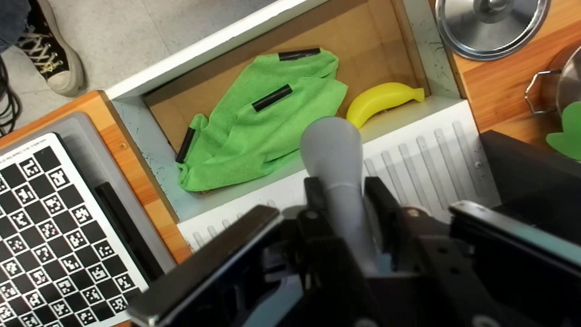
In normalised coordinates running from -1 at the left edge to +1 at the right edge, is the checkered board located at (71, 277)'s horizontal coordinate positive or negative?
A: positive B: negative
Answer:
B
Trimming one side off the image so that the yellow banana is cut out, which side goes, the right or left?
A: left B: right
Answer:
B
